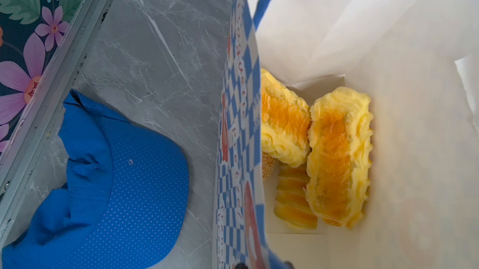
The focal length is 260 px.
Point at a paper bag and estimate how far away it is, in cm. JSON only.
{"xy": [393, 7], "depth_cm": 19.0}
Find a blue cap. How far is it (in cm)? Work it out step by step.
Position in the image: (105, 226)
Edges: (49, 194), (173, 245)
Size in the image = √((173 - 49)² + (245 - 194)²) = 134 px
Physical size ≈ 14.5 cm
Depth = focal length × physical size / size in the image = 260 × 14.5 / 134 = 28.1 cm
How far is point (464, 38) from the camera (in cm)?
15.5
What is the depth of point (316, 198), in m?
0.269
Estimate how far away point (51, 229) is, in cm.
27.8
